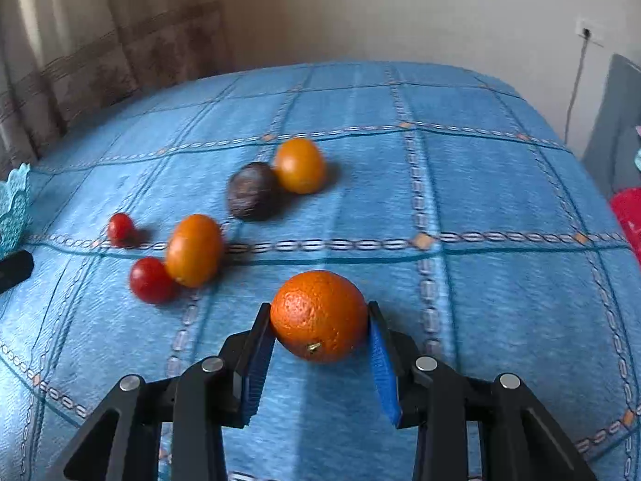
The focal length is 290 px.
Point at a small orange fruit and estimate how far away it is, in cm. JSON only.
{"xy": [318, 311], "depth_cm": 9.8}
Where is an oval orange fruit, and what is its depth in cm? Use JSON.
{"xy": [300, 162], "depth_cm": 18.0}
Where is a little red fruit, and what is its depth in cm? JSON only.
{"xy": [151, 284], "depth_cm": 13.5}
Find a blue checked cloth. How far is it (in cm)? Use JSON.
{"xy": [457, 210], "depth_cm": 16.5}
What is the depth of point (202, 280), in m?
0.144
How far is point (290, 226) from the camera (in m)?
0.177
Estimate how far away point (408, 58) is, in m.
0.885
